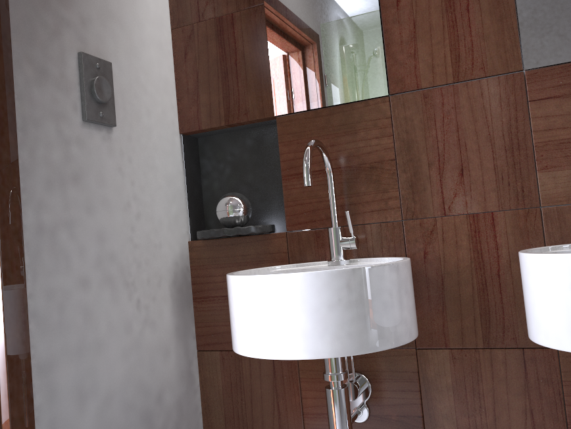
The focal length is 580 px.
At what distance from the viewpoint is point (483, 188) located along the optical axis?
54.9 inches

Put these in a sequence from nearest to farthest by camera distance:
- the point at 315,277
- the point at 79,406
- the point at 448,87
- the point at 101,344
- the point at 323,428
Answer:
the point at 315,277, the point at 79,406, the point at 101,344, the point at 448,87, the point at 323,428

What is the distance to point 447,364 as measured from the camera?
56.1 inches

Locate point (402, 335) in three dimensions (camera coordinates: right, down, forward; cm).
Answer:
(24, 24, 119)

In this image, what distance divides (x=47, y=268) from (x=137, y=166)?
0.41 meters

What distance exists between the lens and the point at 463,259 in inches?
55.6

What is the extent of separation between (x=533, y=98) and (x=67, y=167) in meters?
1.07

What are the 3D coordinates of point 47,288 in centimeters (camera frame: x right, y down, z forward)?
(-49, 15, 119)

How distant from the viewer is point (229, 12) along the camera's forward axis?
5.43 feet

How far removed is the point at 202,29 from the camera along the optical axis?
1691 millimetres

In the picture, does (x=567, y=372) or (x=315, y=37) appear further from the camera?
(x=315, y=37)

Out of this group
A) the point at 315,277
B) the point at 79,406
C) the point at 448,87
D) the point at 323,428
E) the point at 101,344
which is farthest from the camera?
the point at 323,428

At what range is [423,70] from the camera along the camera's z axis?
4.74ft

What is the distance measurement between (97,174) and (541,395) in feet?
3.75

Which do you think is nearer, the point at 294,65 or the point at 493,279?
the point at 493,279

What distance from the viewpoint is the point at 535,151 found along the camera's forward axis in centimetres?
135

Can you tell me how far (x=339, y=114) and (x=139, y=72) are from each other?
0.55 meters

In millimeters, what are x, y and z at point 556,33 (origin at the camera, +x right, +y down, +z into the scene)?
(614, -409, 1330)

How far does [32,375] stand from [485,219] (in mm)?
1047

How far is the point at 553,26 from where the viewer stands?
1.33 meters

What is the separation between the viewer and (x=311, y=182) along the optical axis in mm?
1324

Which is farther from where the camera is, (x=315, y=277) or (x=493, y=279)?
(x=493, y=279)

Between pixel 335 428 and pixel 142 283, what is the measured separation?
0.59 meters
